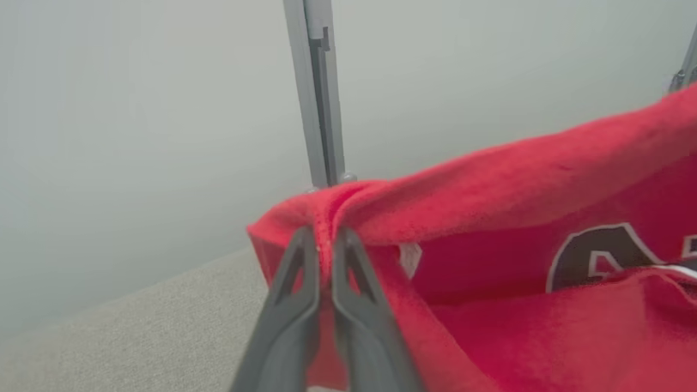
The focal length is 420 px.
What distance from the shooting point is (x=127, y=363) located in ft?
1.06

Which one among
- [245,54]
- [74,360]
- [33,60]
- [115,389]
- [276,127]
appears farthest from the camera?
[276,127]

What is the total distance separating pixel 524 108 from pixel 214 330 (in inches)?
31.86

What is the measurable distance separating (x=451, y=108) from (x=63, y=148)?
65.3 cm

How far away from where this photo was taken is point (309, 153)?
0.73m

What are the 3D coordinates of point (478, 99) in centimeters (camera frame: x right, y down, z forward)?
(25.6, -19.1, 84.3)

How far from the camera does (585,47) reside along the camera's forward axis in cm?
90.8

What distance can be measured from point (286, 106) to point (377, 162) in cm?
22.2

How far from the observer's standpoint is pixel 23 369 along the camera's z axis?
1.083 feet

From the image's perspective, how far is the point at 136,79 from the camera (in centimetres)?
55.0

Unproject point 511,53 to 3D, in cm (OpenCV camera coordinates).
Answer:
(31.3, -27.5, 82.6)

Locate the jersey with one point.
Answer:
[598, 328]

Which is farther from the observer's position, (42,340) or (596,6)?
(596,6)

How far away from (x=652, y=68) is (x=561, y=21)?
385mm

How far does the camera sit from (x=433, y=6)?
0.70 m

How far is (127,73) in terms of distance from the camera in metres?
0.54

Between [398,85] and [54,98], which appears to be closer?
[54,98]

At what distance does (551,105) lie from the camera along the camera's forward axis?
3.100ft
